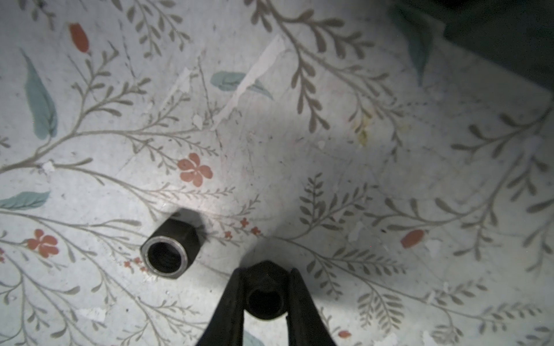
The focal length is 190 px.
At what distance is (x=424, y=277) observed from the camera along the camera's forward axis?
93 millimetres

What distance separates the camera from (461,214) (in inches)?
3.33

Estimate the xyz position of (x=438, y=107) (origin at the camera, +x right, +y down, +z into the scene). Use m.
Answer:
(0.066, -0.022, 0.075)

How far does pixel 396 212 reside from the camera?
8.6 centimetres

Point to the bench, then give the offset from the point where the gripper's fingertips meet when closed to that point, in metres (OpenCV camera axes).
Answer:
(329, 135), offset (0.027, -0.063, -0.016)

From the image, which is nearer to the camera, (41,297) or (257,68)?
(257,68)

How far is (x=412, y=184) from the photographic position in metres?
0.082

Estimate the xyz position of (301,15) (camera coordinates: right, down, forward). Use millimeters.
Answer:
(12, -51, 69)

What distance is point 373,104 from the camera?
0.075 m

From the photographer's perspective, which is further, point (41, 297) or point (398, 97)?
point (41, 297)

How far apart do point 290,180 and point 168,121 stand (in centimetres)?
5.5

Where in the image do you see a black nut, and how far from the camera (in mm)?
[265,299], 90 mm

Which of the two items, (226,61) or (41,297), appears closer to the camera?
(226,61)

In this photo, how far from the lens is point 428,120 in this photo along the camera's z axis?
7.6 cm

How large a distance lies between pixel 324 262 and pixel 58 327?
15.3cm

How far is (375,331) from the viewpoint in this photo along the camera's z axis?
102 millimetres

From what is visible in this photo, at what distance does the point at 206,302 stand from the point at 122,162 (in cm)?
7.7

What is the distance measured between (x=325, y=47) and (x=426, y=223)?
0.083 m

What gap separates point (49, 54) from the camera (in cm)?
7.5
